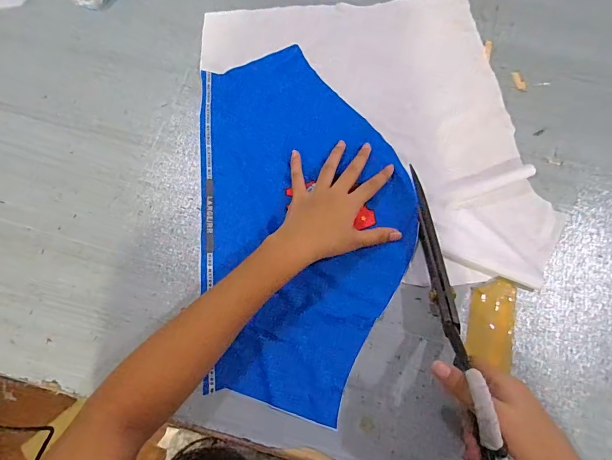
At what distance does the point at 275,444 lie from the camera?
1.171 ft

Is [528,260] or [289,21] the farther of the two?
[289,21]

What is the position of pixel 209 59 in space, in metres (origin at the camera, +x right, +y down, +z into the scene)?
(-0.124, -0.220, 0.490)

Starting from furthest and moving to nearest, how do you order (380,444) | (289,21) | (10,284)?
1. (289,21)
2. (10,284)
3. (380,444)

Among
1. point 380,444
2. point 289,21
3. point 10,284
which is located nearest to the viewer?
point 380,444

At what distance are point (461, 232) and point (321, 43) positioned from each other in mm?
304

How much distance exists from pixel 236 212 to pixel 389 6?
360mm

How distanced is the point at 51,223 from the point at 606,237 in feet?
2.04

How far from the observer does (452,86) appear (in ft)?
1.58

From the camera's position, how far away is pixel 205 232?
0.42 meters

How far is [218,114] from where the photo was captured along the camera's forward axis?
0.47m

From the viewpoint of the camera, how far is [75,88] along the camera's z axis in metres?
0.47

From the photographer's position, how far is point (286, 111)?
0.47 metres

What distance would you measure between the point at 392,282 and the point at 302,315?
0.336 ft

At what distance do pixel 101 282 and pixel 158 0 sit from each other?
0.38 metres

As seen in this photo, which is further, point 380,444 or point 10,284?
point 10,284

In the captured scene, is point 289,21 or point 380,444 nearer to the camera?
point 380,444

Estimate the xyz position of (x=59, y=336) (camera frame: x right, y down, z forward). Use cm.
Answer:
(-25.0, 10.8, 38.6)

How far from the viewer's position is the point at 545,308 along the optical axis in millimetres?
410

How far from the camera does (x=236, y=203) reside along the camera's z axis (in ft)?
1.41

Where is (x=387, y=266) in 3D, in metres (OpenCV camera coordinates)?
(0.088, 0.040, 0.410)

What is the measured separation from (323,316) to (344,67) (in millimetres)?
316

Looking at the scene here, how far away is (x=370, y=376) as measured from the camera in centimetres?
37.8
